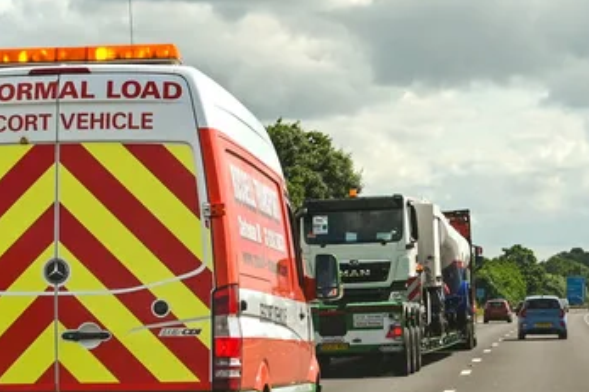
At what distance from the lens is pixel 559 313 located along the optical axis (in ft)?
175

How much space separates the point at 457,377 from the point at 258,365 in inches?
697

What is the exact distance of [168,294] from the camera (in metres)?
8.07

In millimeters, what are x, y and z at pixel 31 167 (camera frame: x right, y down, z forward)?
(-1393, -153, 8288)

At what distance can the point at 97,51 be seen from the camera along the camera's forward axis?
889cm

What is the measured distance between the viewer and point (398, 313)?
2696 centimetres

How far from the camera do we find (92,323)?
26.5 feet

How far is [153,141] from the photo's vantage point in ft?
27.2

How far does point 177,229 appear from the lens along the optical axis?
26.7 ft

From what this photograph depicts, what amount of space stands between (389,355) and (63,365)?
19436 mm

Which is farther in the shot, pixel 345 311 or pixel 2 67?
pixel 345 311

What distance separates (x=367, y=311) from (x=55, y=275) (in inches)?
755

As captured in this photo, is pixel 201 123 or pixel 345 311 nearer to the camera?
pixel 201 123

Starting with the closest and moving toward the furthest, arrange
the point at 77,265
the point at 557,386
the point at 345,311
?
1. the point at 77,265
2. the point at 557,386
3. the point at 345,311

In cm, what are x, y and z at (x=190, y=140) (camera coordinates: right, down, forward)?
(-55, -30, 828)

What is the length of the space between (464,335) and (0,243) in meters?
31.2

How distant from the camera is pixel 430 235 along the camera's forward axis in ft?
101

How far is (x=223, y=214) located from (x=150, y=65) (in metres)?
1.03

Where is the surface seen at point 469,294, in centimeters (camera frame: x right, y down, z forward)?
(438, 247, 3936)

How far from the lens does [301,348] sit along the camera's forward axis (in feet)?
34.4

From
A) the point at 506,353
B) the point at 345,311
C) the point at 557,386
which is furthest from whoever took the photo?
the point at 506,353

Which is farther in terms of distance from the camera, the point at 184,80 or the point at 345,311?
the point at 345,311

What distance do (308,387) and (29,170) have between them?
3178 mm
